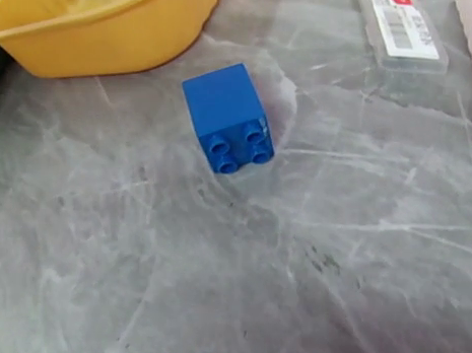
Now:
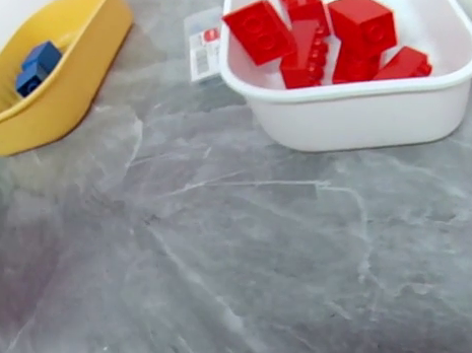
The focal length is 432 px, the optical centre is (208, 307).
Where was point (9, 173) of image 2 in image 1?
[54, 105]
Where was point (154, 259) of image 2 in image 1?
[331, 337]
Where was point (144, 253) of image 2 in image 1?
[313, 320]
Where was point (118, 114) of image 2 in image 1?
[249, 58]
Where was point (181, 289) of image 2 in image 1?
out of view
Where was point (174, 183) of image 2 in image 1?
[361, 209]
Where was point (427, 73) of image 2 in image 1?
out of view
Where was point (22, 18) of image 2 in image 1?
out of view
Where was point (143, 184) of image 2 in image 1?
[308, 193]
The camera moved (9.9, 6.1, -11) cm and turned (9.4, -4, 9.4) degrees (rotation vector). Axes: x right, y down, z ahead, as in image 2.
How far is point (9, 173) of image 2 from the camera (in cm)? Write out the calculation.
In image 1: (54, 105)
Lens distortion: too large to triangulate
Depth: about 38.4 cm
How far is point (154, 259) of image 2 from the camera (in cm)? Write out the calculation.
In image 1: (331, 337)
Lens distortion: small
Corrected for the turn = (331, 337) rotated by (-9.4, 4, -9.4) degrees = (377, 387)
Shift in x = 377 - 154 = 223 px
Pixels from centre = 377 - 208 = 169 px
Depth = (focal length * move right - pixels from centre * move ahead) / shift = (432 * 9.9 - 169 * (-11)) / 223 = (4276.8 - (-1859)) / 223 = 6135.8 / 223 = 27.5 cm
